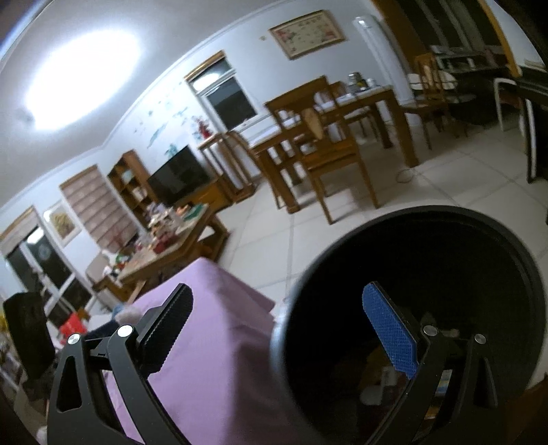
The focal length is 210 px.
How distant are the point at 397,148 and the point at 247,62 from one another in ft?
8.564

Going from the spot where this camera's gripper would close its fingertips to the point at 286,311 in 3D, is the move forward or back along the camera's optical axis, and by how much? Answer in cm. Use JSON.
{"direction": "forward", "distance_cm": 8.2}

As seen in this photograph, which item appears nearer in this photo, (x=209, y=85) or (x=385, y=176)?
(x=385, y=176)

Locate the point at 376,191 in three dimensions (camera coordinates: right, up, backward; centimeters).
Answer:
(86.0, 32.3, -165.4)

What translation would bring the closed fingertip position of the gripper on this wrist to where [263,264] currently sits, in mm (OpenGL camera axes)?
(-98, -244, -1562)

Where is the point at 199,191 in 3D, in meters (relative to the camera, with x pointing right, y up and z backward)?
(-1.269, 0.632, -3.358)

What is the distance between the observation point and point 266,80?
279.2cm

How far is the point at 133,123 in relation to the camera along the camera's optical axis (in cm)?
318.7

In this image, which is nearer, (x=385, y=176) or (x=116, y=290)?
(x=385, y=176)

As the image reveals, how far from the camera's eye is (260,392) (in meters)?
0.162

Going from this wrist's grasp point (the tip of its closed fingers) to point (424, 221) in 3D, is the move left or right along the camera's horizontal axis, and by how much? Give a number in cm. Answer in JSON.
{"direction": "right", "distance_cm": 17.1}

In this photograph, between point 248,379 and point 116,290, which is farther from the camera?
point 116,290

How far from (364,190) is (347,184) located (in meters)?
0.283

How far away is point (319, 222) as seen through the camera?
5.721 feet

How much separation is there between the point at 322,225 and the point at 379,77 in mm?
2814

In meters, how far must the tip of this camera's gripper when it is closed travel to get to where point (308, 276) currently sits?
0.106

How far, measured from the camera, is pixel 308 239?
165.1 centimetres

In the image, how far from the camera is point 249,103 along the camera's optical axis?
10.093 feet

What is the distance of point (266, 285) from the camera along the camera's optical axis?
4.806 ft

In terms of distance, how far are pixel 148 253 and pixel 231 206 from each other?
1.608m

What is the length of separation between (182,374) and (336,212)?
1.700 meters

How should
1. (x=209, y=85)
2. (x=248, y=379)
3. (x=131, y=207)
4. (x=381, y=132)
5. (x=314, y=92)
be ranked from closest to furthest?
(x=248, y=379) < (x=314, y=92) < (x=381, y=132) < (x=209, y=85) < (x=131, y=207)

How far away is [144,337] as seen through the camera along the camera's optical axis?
0.202ft

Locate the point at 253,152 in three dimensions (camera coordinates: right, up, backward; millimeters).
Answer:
(-191, 673, -1757)

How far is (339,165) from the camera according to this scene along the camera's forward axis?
4.504 feet

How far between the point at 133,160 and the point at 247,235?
3.217 m

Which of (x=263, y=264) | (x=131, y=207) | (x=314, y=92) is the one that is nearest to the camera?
(x=314, y=92)
